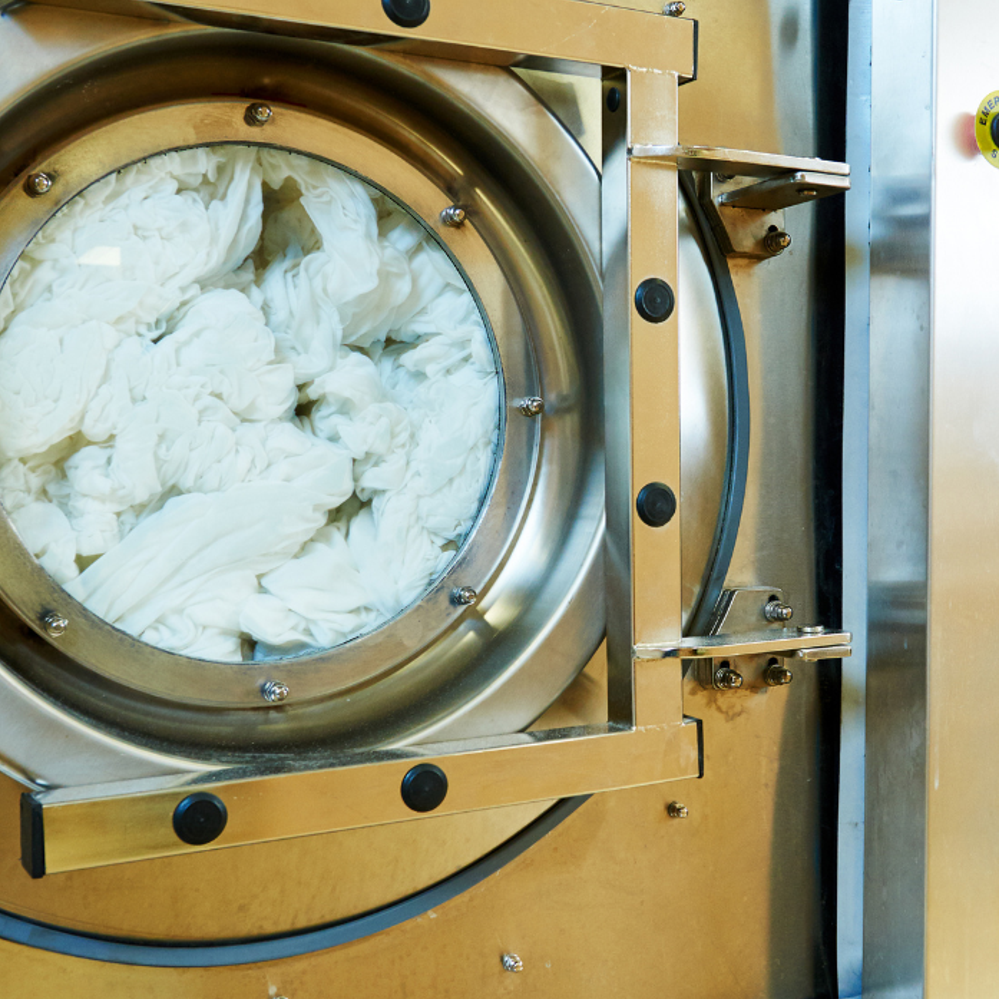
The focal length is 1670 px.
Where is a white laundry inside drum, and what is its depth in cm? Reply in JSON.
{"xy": [238, 403], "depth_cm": 142.8}
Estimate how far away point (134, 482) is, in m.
1.39
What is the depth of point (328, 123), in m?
1.45
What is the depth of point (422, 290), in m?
1.52
